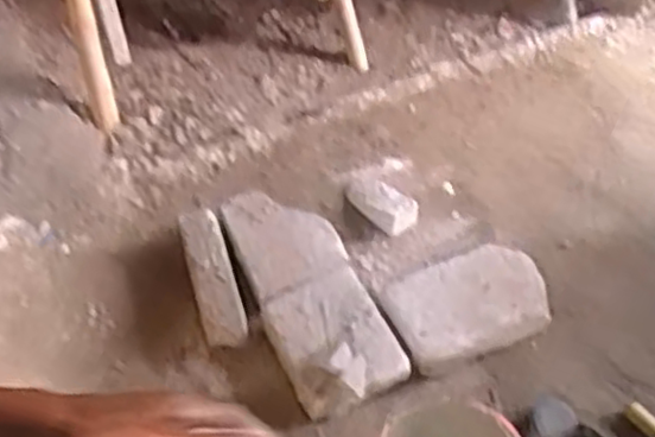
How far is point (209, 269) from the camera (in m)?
1.615
